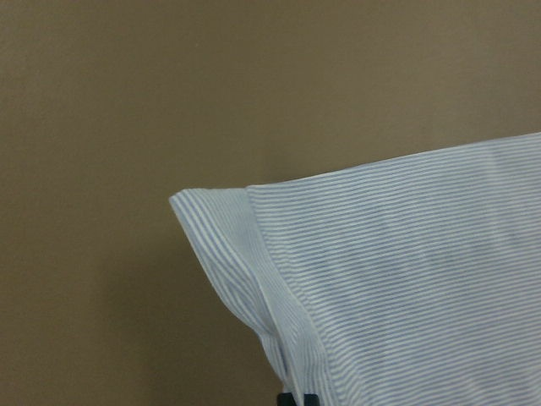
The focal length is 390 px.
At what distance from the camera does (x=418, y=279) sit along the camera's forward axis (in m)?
0.22

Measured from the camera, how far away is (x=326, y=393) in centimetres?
19.5

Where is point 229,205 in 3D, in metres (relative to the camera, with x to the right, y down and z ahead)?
(-0.021, 0.000, 0.202)

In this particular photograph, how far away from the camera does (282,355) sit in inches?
6.85

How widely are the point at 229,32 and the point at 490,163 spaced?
17.9 cm

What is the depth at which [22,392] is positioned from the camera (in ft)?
0.61

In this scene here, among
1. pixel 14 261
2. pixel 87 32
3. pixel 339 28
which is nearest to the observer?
pixel 14 261

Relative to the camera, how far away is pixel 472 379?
21.5 cm

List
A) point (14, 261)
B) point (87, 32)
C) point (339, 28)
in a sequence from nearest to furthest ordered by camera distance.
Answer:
point (14, 261) < point (87, 32) < point (339, 28)

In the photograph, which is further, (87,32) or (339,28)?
(339,28)

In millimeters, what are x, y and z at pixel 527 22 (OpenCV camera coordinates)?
(176, -126, 268)

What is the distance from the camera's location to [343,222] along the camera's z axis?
0.22m

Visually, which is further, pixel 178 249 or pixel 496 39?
pixel 496 39

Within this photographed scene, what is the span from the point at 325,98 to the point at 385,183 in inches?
2.46

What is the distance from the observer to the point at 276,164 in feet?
0.74

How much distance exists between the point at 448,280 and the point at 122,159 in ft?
0.64

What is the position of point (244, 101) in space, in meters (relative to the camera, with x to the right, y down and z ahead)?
(-0.015, -0.060, 0.229)

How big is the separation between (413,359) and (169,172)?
0.548 ft

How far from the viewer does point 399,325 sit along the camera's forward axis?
215 millimetres

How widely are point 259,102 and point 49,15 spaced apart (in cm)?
12.9

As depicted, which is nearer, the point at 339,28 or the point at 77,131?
the point at 77,131

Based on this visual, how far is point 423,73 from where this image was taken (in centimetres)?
24.9
